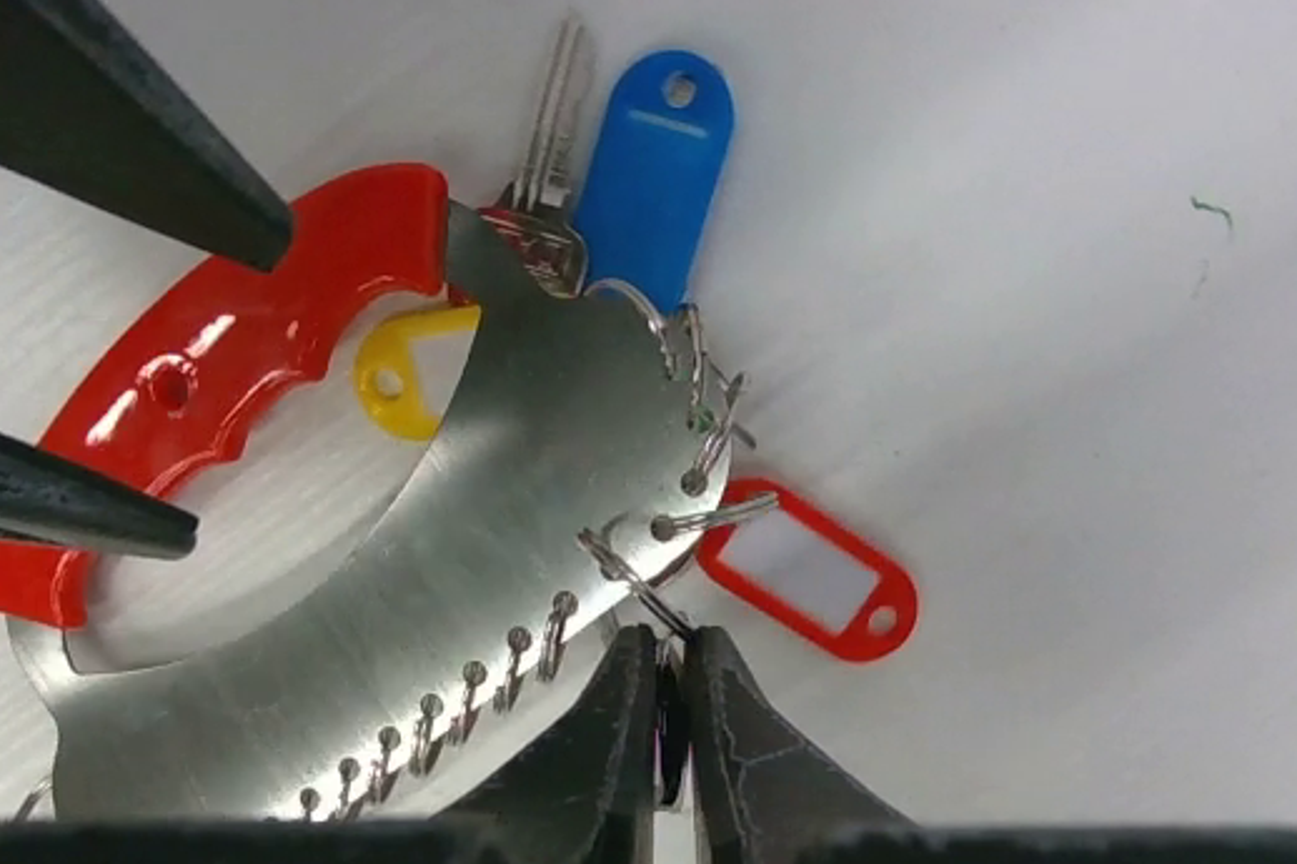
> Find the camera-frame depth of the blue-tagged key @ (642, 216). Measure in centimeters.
16.7 centimeters
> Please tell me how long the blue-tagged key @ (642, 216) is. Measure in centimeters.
3.9 centimeters
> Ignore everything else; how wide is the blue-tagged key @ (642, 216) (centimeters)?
2.1 centimeters
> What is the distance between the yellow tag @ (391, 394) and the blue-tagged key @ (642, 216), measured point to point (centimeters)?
5.5 centimeters
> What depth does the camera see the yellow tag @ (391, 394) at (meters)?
0.176 meters
